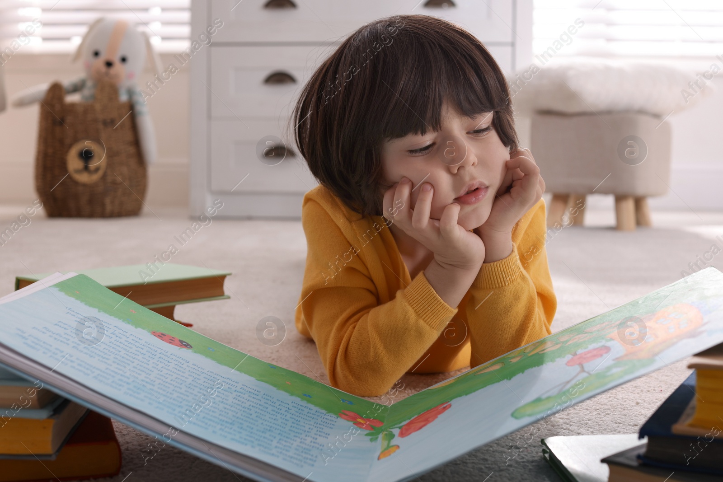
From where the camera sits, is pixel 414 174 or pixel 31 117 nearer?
pixel 414 174

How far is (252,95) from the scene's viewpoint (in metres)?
2.16

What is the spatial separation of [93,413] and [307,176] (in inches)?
67.5

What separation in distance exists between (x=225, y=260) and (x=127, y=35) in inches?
50.6

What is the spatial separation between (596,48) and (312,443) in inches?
110

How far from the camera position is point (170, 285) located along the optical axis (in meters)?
0.73

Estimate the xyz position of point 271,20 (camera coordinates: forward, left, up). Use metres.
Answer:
(2.13, 0.31, 0.77)

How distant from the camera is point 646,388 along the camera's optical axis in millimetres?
565

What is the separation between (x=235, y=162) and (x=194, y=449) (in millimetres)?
1945

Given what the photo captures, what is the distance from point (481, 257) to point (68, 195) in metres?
1.97

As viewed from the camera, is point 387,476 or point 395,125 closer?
point 387,476

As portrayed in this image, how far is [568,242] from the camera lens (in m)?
1.60

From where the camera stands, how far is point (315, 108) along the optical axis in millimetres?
593

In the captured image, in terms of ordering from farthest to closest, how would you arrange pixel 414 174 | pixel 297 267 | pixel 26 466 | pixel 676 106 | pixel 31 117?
pixel 31 117, pixel 676 106, pixel 297 267, pixel 414 174, pixel 26 466

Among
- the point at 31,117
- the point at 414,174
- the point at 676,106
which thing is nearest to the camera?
the point at 414,174

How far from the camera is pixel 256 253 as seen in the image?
140 centimetres

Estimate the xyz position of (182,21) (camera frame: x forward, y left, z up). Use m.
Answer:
(2.79, 0.81, 0.99)

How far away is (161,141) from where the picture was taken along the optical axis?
282cm

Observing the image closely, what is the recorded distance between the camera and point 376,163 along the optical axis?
55 cm

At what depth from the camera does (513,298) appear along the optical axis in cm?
56

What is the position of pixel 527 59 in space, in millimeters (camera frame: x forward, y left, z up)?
(2102, -567, 619)

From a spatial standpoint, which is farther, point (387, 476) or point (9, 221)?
point (9, 221)

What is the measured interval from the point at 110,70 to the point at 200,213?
0.59 metres
